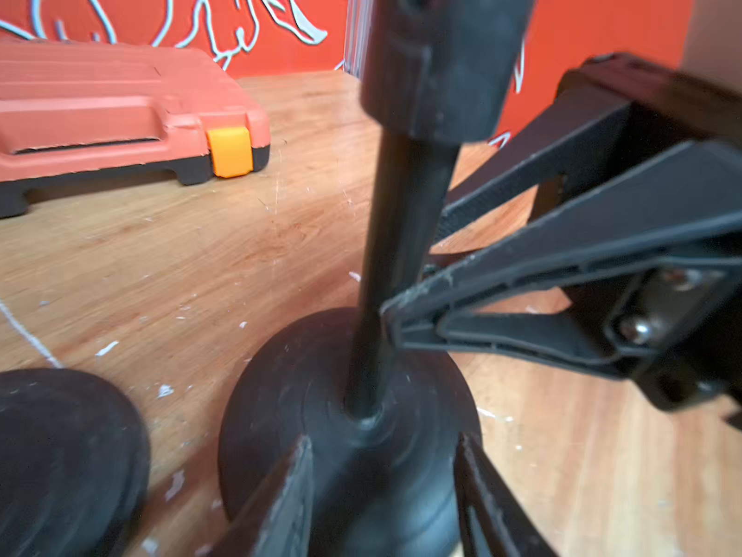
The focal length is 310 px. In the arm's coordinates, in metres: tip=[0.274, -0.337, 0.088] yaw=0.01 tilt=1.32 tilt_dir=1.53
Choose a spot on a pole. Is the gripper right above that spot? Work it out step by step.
Pole: at (399, 231)
Going straight down, the gripper lands at: (366, 481)
Offset right in the picture ≈ -0.008 m, after correcting for the viewing angle (in raw pixels, the point is right of the landing spot)
Offset up in the picture ≈ 0.018 m
Picture right, in the arm's axes = (cos(yaw), sin(yaw)) = (cos(0.01), sin(0.01)) = (1.000, 0.010)
Picture up, in the arm's axes = (-sin(yaw), cos(yaw)) = (-0.010, 1.000)
Move = offset right · picture right + offset up · picture up = -0.008 · (1.000, 0.010) + 0.018 · (-0.010, 1.000) = (-0.008, 0.018) m
New position = tip + move = (0.274, -0.337) + (-0.008, 0.018) = (0.266, -0.319) m
Distance to move = √((-0.008)² + 0.018²) = 0.01970 m
Lined up (within 0.02 m)? 0.01970 < 0.02, so yes
